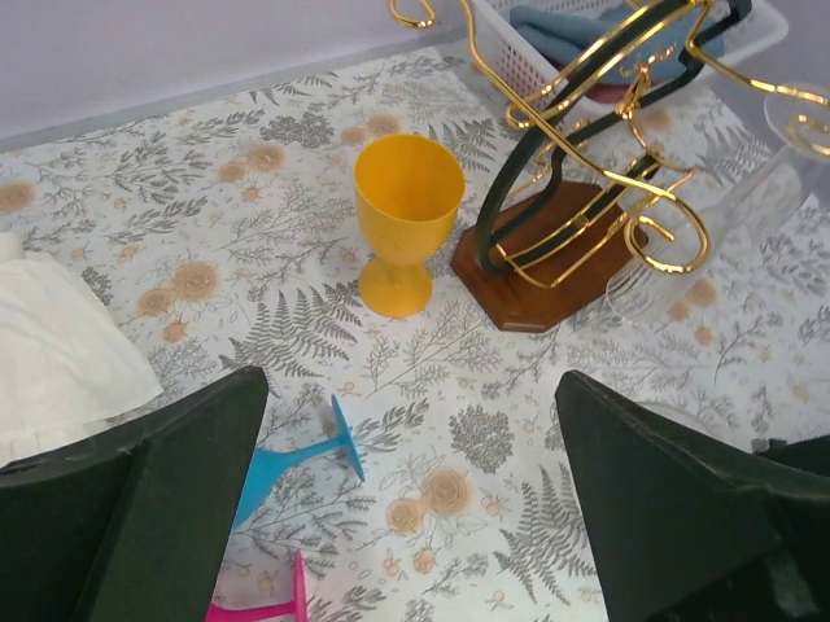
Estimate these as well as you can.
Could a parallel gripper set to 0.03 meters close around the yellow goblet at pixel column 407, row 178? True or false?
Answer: false
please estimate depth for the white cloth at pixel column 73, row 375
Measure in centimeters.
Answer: 42 centimeters
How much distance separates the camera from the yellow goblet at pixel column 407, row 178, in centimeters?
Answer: 41 centimeters
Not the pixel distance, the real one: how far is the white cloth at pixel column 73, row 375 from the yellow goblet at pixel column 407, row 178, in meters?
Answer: 0.33 meters
